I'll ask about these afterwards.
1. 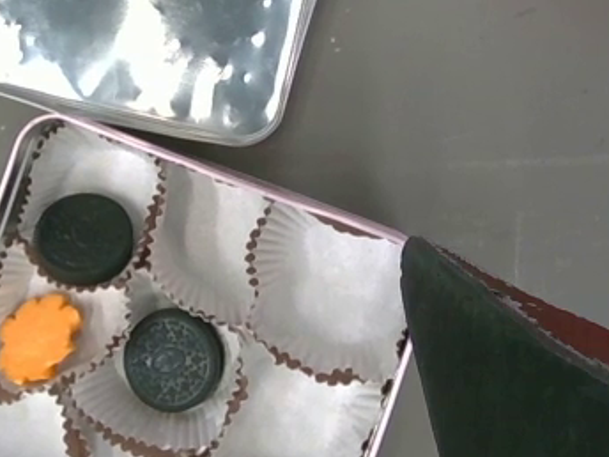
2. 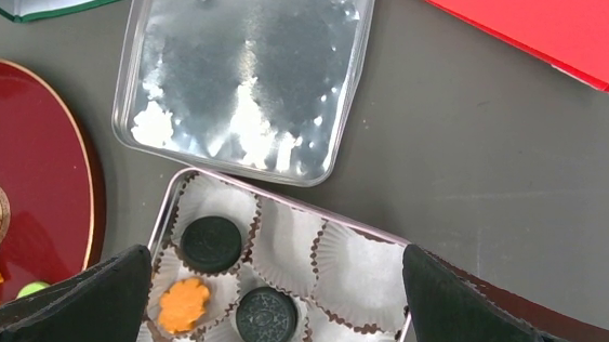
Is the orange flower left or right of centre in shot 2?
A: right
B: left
B: left
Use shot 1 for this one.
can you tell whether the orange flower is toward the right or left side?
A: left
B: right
A: left
